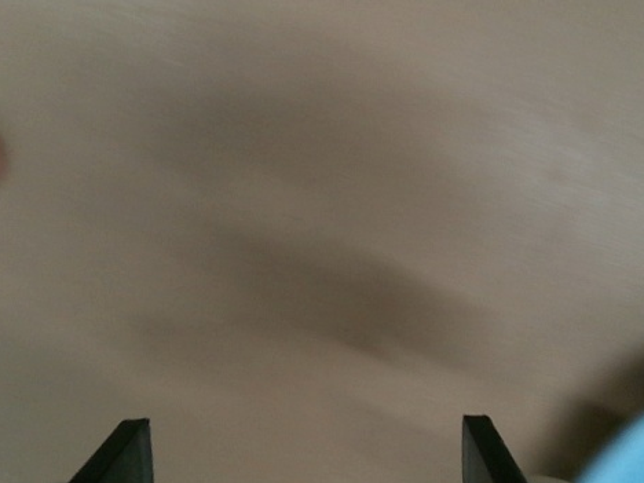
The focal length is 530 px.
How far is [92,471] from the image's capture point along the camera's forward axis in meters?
0.122

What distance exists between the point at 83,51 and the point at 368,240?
0.442 feet

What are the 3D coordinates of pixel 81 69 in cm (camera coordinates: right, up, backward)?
(-9.5, 6.8, -21.3)

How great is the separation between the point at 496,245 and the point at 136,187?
143 mm

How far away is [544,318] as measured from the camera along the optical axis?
0.648ft

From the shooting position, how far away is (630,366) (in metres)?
0.194

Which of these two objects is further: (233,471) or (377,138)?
(233,471)

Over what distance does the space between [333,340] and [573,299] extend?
93 millimetres

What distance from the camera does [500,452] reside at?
12.4cm

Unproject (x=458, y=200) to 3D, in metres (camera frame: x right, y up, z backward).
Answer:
(0.051, 0.015, -0.196)

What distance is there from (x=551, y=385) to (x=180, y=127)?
17.5cm

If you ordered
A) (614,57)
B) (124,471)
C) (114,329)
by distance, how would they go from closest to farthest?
(124,471) → (614,57) → (114,329)

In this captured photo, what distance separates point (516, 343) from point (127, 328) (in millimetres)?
160

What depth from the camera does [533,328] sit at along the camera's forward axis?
19.9 cm

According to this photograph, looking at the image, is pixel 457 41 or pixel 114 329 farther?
pixel 114 329

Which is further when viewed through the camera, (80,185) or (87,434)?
(87,434)

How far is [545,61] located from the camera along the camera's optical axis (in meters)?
0.182

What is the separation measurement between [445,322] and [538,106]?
0.087 m

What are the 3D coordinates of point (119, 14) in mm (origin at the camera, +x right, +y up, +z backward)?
(-78, 88, -206)

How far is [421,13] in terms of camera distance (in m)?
0.187

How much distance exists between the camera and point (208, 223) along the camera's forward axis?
0.215 metres

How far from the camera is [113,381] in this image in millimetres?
236

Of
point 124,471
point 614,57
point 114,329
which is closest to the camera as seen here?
point 124,471
